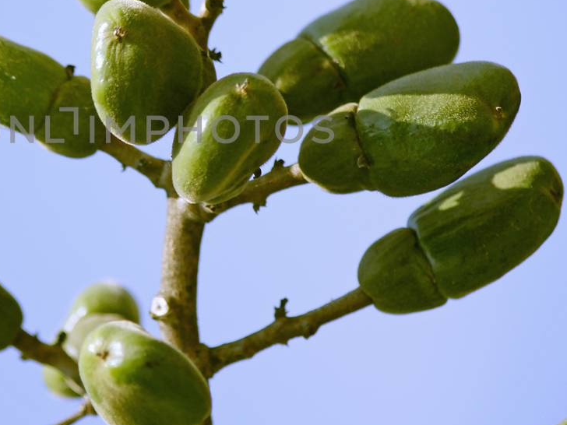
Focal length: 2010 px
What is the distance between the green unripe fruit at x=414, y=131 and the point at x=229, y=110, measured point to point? 2.7 centimeters
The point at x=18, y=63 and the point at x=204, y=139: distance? 3.6 centimeters
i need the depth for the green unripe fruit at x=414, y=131 27.7 centimeters
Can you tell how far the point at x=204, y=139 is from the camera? 26.9 centimeters
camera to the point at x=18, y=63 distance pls 29.2 centimeters
